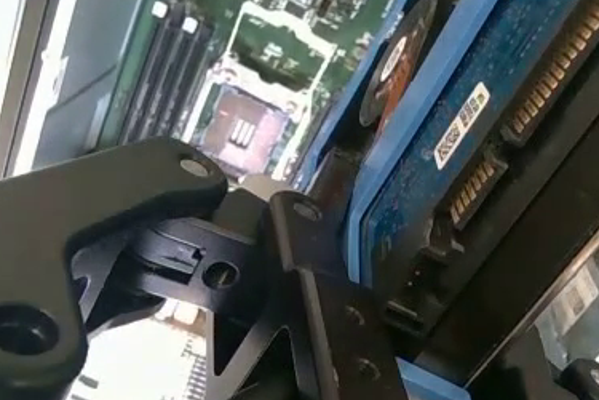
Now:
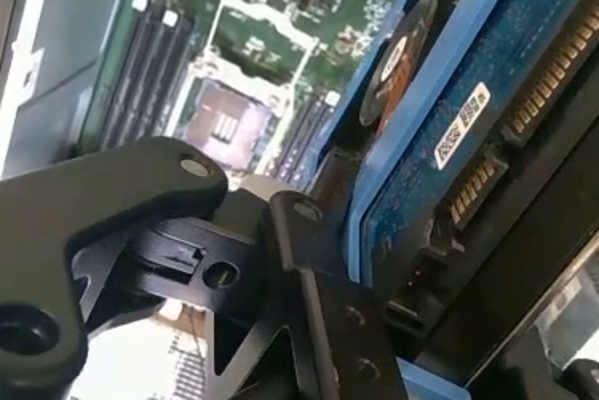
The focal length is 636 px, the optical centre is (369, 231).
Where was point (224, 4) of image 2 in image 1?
[244, 11]
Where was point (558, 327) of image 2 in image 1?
[575, 332]
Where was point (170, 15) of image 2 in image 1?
[189, 21]
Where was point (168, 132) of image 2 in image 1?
[185, 136]
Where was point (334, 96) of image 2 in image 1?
hidden
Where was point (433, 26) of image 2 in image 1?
on the gripper
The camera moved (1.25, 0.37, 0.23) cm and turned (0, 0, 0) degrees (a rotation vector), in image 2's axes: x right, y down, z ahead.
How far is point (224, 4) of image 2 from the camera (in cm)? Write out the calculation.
In image 1: (244, 11)
Lens distortion: small
Without the rotation = (244, 11) rotated by (0, 0, 0) degrees = (244, 11)
Shift in x = 244 - 224 = 20 px
Pixels from centre = 244 - 369 = -125 px
Depth = (focal length * move right - pixels from centre * move ahead) / shift = (636 * 1.25 - (-125) * 0.23) / 20 = (795 - (-28.75)) / 20 = 823.75 / 20 = 41.2 cm
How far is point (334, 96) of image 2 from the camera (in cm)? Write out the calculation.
In image 1: hidden, so can't triangulate
Depth by eye: about 44.5 cm
